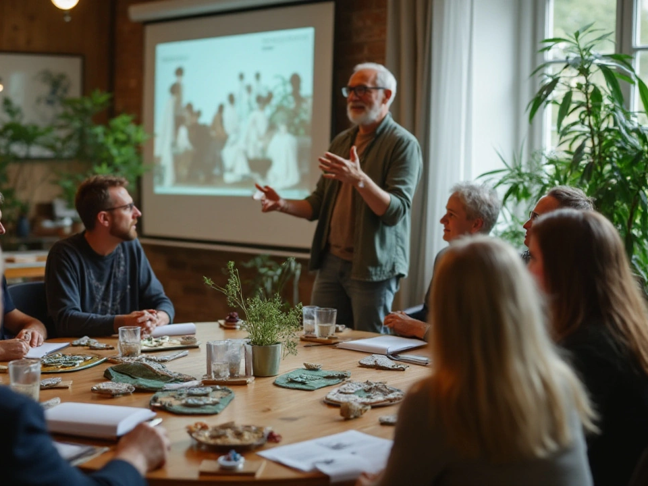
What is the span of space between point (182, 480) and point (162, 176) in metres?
4.82

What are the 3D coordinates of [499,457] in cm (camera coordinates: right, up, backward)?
(27, -33, -124)

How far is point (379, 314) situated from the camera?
3.57 metres

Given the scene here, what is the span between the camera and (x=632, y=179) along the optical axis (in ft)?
11.3

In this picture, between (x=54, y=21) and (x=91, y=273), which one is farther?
(x=54, y=21)

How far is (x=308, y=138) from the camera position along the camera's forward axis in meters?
5.04

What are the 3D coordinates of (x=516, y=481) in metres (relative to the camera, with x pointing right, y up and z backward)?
(0.30, -0.37, -1.26)

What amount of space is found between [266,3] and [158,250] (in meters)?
2.17

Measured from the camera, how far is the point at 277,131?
5.23 m

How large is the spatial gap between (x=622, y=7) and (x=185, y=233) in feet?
10.7

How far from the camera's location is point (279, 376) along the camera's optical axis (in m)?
2.18

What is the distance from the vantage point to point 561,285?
5.38 feet

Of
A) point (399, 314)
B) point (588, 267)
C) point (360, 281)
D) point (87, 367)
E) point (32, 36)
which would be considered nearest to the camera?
point (588, 267)

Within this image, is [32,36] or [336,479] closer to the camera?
[336,479]

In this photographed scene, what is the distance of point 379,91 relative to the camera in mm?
3698

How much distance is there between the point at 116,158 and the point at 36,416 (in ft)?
15.6

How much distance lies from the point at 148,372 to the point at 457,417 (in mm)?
1119

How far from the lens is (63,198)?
652 cm

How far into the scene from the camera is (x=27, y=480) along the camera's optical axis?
1.19m

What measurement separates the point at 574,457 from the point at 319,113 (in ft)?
12.5

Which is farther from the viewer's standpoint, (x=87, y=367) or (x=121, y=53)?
(x=121, y=53)

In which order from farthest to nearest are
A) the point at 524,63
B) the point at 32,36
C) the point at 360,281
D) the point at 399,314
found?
the point at 32,36 > the point at 524,63 > the point at 360,281 > the point at 399,314

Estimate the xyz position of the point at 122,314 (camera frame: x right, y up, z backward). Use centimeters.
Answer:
(-76, -27, -300)
